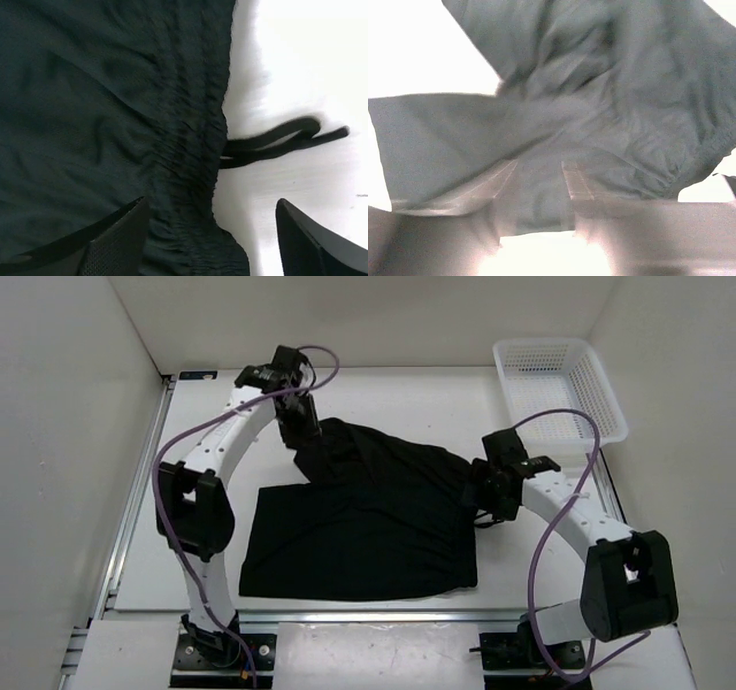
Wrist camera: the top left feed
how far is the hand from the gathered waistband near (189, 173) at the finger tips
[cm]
Around 5.3 centimeters, I'd say.
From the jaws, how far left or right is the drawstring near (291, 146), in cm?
4.7 centimeters to the right to line up with the drawstring near (291, 146).
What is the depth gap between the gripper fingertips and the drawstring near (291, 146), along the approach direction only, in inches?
Something like 1.9 inches.
